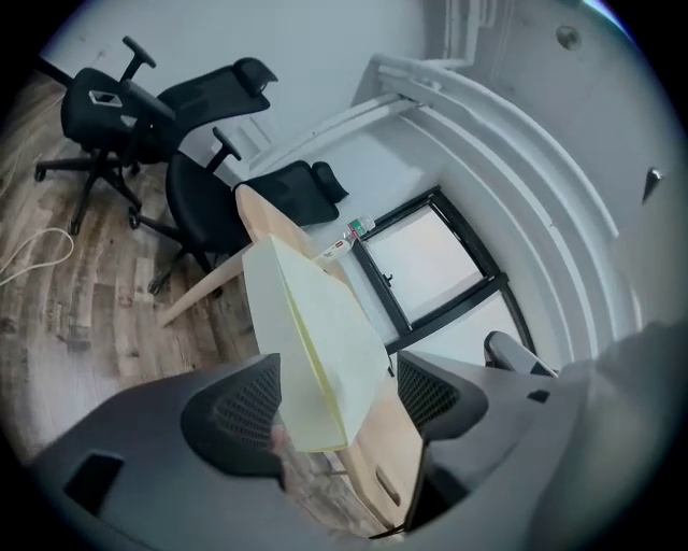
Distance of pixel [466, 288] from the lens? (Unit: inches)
Depth: 42.8 in.
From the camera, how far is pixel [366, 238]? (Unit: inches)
Estimated at 53.3 in.
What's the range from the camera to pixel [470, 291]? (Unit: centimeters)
Maybe 103.2 cm.
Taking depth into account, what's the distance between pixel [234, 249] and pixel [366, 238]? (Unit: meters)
approx 1.004 m
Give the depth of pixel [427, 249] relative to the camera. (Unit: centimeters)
Roughly 123.6 cm.
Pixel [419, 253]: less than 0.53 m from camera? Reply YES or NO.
NO
